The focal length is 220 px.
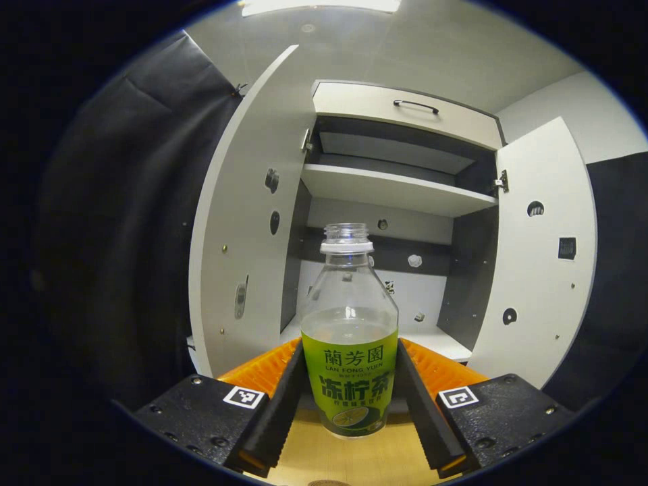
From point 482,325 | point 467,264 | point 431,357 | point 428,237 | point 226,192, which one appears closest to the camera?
point 431,357

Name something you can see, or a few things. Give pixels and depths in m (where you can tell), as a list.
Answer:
- wooden tabletop (353, 459)
- cabinet (393, 196): 0.519 m
- bottle (349, 337): 0.103 m

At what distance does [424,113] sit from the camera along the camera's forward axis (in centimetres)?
38.1

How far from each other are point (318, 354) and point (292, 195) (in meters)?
0.331

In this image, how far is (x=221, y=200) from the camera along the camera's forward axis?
0.575ft

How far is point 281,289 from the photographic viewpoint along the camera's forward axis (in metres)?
0.398

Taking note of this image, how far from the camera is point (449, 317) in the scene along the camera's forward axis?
0.536 metres

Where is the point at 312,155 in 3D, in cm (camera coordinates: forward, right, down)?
(47.9, -3.4, -23.7)

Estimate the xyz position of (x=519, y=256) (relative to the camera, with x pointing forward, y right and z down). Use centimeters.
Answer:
(28.1, 36.4, 2.7)

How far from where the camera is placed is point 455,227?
59.4 cm

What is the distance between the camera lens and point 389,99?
39.1cm

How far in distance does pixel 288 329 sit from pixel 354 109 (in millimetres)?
633

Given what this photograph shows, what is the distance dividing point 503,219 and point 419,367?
44.3cm

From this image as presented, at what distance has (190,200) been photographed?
628 mm

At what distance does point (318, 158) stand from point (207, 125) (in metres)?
0.476

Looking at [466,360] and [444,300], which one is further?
[444,300]

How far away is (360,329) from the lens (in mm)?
105

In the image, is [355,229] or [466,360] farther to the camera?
[466,360]
